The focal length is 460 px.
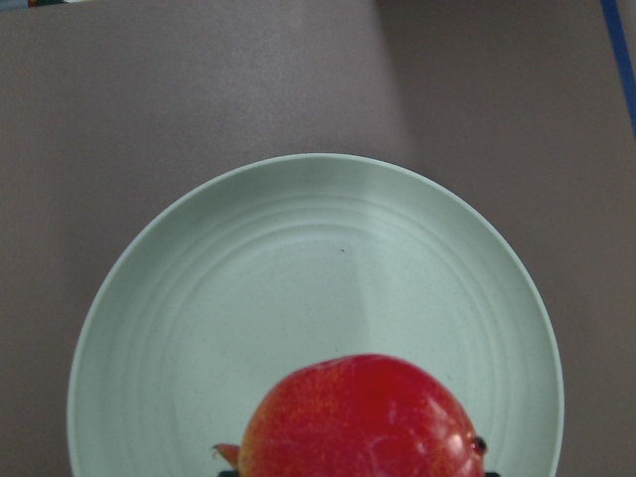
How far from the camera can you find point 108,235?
0.239 m

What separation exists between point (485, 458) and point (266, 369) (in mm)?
119

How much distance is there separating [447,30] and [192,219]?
18.9 cm

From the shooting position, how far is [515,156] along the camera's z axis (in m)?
0.269

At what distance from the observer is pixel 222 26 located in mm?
261

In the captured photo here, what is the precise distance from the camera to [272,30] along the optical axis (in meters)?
0.264

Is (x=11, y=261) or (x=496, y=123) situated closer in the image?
(x=11, y=261)

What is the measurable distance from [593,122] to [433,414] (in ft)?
0.689

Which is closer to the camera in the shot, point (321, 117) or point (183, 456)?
point (183, 456)

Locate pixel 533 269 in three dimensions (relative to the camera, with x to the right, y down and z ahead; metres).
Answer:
(0.122, 0.019, 0.261)

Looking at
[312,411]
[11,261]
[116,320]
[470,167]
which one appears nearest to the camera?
[312,411]

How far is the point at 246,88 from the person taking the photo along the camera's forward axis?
10.13 inches

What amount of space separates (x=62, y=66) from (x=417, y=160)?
0.664ft

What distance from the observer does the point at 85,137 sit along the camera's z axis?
24.4 centimetres

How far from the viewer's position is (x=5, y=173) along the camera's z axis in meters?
0.237

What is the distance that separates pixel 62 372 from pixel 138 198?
9.5 cm

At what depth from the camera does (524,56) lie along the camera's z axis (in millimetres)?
279

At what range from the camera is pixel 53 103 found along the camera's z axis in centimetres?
24.5

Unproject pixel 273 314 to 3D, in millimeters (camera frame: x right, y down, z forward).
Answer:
(-23, 40, 236)

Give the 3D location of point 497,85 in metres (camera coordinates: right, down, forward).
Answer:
(0.107, -0.090, 0.274)

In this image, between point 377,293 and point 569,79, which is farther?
point 569,79

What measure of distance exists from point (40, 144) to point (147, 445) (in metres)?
0.163

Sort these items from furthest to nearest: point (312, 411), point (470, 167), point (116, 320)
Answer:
point (470, 167) > point (116, 320) > point (312, 411)
